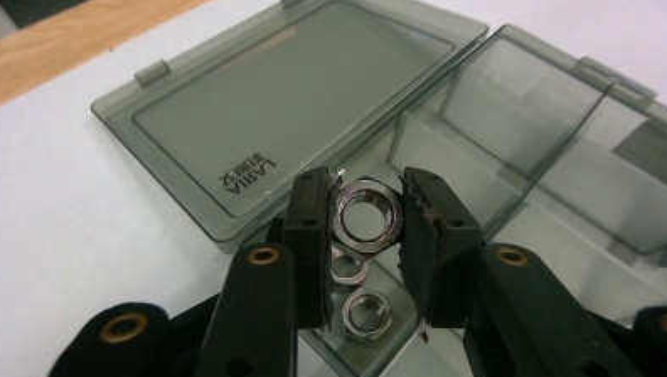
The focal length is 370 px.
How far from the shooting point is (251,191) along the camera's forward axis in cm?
17.4

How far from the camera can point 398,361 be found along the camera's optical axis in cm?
15.3

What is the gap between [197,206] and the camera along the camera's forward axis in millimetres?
176

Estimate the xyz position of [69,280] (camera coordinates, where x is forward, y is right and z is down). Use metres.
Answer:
(0.166, -0.121, 0.042)

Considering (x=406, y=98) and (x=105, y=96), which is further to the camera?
(x=105, y=96)

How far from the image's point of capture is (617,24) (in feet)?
0.918

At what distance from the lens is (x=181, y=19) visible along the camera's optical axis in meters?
0.266

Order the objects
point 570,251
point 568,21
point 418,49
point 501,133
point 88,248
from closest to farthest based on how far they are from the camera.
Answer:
point 570,251 → point 88,248 → point 501,133 → point 418,49 → point 568,21

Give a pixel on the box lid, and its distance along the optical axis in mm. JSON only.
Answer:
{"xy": [297, 95], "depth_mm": 225}

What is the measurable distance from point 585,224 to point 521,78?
9.0cm

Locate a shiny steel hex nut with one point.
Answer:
(342, 221)

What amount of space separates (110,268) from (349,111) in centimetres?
15.0

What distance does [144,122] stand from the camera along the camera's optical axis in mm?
205

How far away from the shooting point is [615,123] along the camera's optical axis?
0.199 metres

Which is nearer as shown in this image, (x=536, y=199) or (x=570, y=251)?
(x=570, y=251)

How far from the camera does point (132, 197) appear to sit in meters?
0.188

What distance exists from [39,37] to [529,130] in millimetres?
351

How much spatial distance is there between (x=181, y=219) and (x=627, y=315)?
0.665ft

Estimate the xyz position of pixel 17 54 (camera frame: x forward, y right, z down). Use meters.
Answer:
(0.267, -0.234, -0.099)
